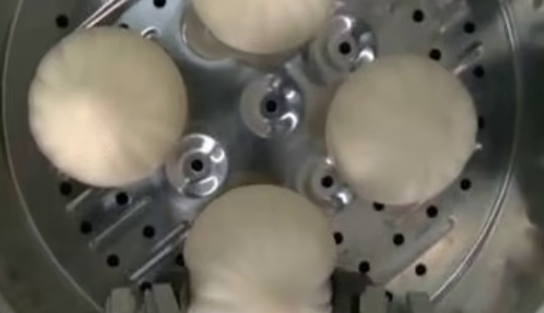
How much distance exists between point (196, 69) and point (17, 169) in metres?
0.106

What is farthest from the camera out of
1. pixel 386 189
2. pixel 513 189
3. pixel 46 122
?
pixel 513 189

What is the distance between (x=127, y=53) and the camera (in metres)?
0.208

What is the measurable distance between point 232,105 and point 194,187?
0.159 ft

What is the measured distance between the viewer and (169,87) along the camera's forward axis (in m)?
0.216

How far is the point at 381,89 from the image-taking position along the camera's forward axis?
0.732 feet

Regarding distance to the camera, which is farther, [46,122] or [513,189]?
[513,189]

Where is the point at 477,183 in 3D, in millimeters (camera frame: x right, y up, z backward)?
(114, -15, -268)

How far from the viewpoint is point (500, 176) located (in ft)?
0.881

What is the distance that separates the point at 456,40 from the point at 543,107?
56 millimetres

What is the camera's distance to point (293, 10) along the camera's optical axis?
218 millimetres

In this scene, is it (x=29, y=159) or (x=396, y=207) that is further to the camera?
(x=396, y=207)

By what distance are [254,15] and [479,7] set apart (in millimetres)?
131

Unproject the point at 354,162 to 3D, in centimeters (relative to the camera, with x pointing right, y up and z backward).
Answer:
(4.0, -0.3, -23.1)

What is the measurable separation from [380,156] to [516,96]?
0.100m

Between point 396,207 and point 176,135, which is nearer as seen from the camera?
point 176,135

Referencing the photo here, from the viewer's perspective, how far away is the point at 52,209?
23.7cm

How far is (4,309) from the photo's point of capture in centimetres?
17.4

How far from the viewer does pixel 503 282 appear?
0.783 ft

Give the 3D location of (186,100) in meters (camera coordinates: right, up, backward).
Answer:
(-0.043, 0.027, -0.228)

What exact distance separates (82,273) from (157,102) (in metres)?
0.103

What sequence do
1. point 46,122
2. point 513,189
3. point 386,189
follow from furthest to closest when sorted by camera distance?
point 513,189 > point 386,189 > point 46,122

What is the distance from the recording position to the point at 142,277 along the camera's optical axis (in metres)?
0.248
